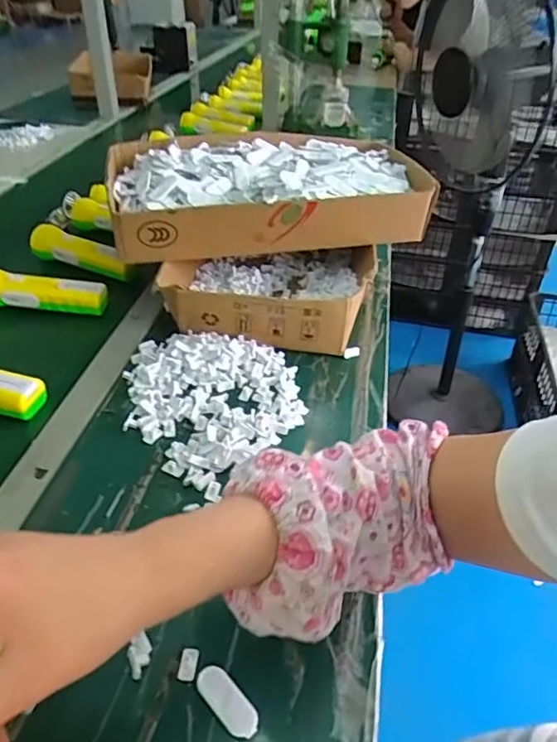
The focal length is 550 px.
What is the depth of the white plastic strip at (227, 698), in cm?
36.2
